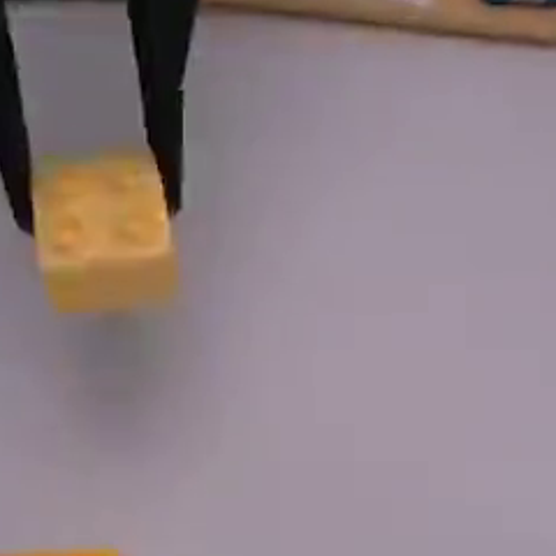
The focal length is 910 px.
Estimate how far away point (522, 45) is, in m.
0.477
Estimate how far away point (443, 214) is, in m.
0.391
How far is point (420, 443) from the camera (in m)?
0.321
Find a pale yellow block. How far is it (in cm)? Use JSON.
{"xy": [103, 232], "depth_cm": 21.7}
